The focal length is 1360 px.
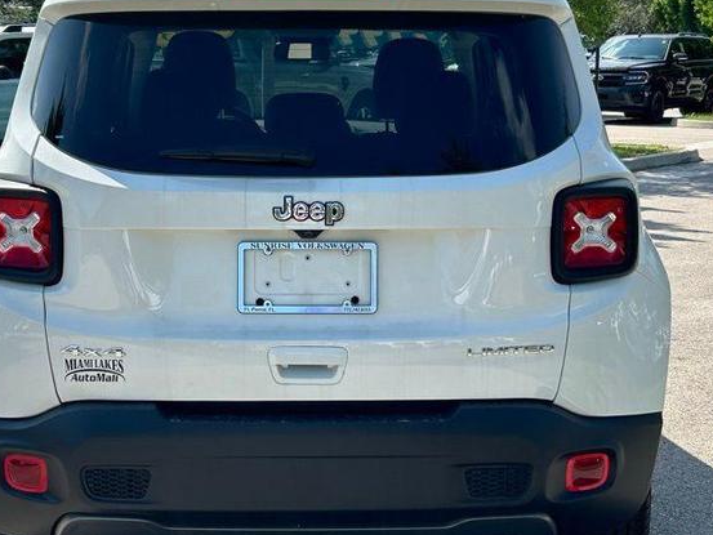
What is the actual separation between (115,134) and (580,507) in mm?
1557

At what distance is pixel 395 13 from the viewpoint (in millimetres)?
3499

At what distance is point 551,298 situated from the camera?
138 inches

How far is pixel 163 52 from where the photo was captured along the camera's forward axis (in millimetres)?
3542

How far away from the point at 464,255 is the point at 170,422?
2.80 feet

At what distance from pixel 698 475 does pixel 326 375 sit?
2.62 meters

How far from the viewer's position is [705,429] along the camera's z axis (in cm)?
619

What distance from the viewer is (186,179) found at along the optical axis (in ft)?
11.1

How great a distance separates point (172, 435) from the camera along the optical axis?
3370 mm

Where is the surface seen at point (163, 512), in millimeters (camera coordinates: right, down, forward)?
(-495, 627, 3446)

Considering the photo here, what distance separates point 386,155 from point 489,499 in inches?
36.2

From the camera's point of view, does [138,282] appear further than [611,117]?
No

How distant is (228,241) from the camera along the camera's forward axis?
11.2 ft

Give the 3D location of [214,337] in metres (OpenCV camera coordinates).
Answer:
(-0.36, 0.17, 3.39)

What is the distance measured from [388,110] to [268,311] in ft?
2.04

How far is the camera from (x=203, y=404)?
3.44 metres

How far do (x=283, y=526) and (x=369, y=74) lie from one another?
1207 millimetres

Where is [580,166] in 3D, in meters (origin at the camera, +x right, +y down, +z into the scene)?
(0.58, -0.26, 3.52)

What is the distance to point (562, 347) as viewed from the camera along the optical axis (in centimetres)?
349

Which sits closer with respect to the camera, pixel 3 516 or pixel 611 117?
pixel 3 516
